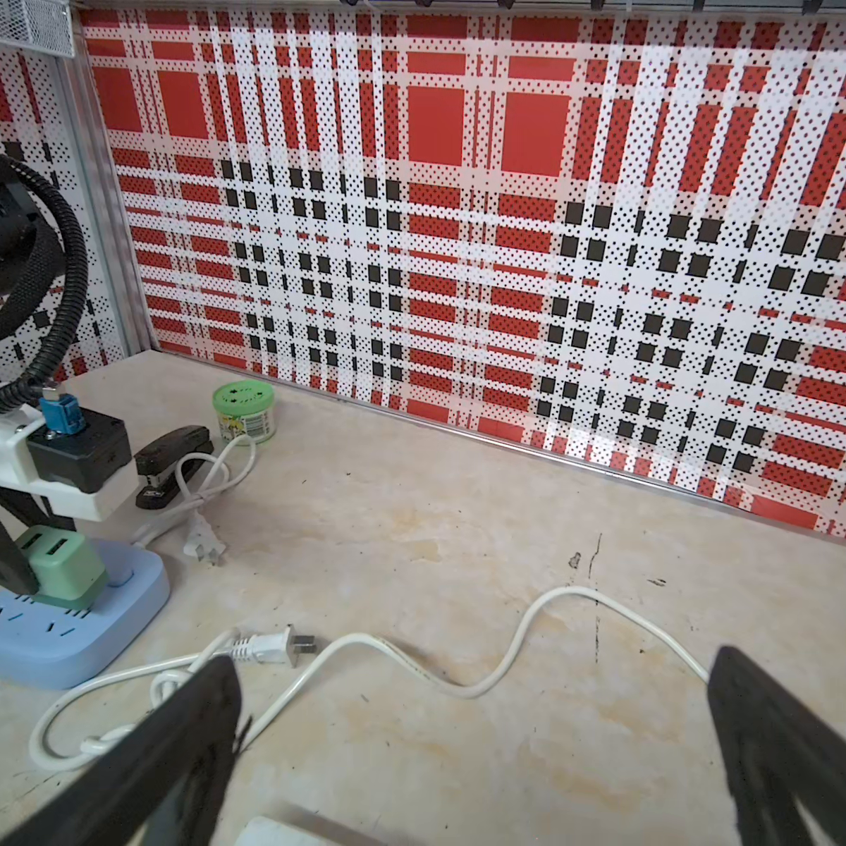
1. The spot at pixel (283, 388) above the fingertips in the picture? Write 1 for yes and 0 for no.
1
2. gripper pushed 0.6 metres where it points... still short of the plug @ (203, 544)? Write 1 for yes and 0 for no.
0
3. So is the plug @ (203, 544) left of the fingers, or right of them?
Left
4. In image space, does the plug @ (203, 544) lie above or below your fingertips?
Above
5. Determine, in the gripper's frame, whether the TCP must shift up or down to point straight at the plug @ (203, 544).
Down
